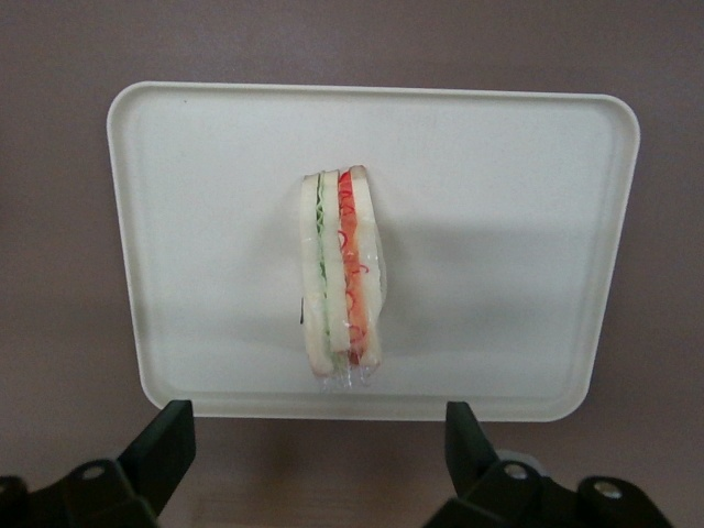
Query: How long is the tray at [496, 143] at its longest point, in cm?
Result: 37.9 cm.
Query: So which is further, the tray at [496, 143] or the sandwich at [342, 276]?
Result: The tray.
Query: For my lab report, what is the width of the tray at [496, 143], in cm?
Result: 26.9 cm.
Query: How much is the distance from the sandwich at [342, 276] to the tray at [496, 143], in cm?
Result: 15.4 cm.
